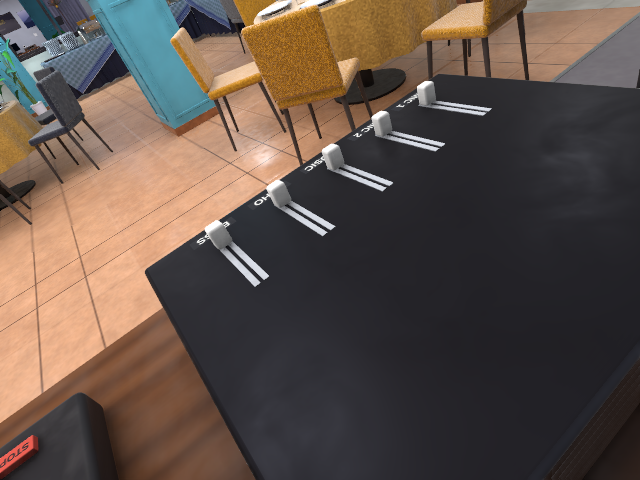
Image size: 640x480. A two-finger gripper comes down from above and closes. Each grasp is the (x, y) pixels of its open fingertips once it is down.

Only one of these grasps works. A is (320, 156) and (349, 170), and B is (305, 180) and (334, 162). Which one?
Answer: A

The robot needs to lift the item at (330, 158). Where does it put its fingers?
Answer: [[320, 172], [347, 154]]

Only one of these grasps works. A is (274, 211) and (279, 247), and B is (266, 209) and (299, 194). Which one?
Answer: B

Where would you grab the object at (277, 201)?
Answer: [[262, 212], [301, 187]]

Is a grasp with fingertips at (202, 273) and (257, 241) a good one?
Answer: No

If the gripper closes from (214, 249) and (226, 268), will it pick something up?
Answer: No

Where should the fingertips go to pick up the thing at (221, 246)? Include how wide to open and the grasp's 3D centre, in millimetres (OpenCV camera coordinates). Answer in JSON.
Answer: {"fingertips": [[199, 245], [247, 235]], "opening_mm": 52, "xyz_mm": [-90, 1, 364]}

